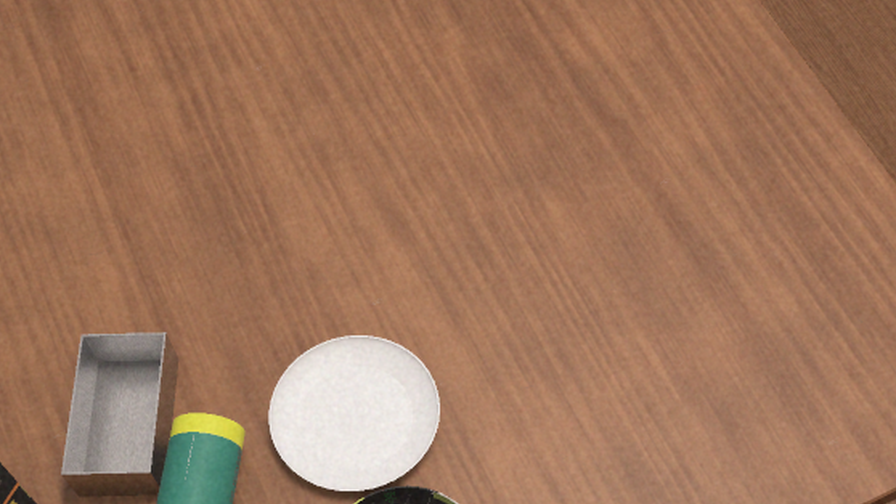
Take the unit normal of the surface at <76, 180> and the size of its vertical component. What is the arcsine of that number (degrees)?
90

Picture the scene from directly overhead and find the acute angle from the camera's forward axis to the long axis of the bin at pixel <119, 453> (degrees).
4

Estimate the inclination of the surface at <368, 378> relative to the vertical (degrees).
90

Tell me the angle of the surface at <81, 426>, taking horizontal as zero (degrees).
89

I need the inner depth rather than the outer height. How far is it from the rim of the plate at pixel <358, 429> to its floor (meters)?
0.011

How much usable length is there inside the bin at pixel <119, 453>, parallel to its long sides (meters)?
0.111

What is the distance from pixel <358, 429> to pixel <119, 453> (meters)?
0.182

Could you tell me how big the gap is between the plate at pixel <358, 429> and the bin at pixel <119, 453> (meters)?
0.077

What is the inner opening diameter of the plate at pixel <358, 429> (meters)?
0.128

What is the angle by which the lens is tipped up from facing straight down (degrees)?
31

